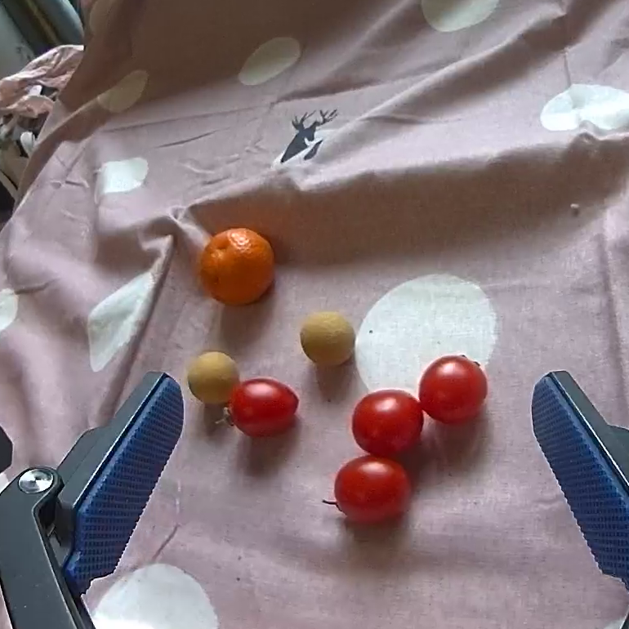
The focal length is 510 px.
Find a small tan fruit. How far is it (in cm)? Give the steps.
Position in the image: (324, 334)
Opposite edges: (300, 338), (354, 338)
Size in the image = 354 - 300 = 54 px
True size ≈ 2.6 cm
Depth = focal length · true size / size in the image = 510 · 2.6 / 54 = 24.6 cm
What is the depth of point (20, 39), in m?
0.904
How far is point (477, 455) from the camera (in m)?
0.188
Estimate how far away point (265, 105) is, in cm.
42.4
